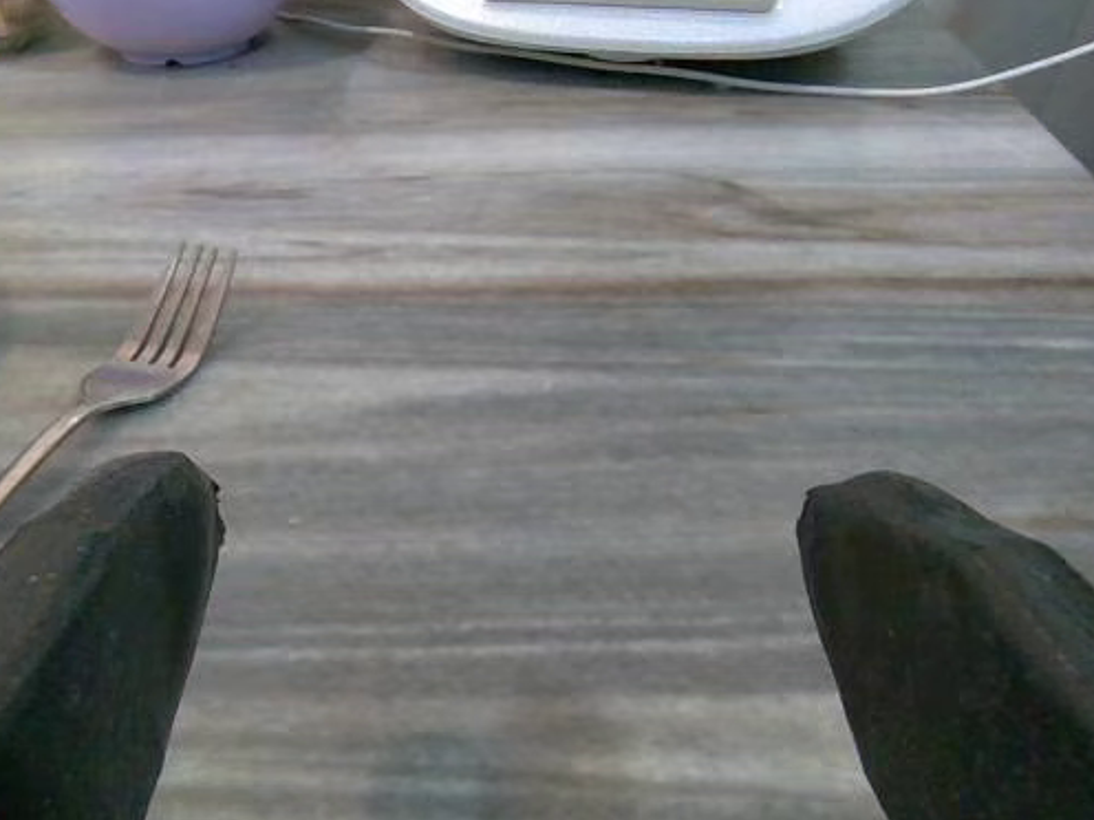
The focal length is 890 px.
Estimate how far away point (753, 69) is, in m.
0.389
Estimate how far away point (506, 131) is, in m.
0.347
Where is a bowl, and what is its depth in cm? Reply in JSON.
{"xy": [162, 9], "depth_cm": 40.0}
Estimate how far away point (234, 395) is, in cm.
21.6
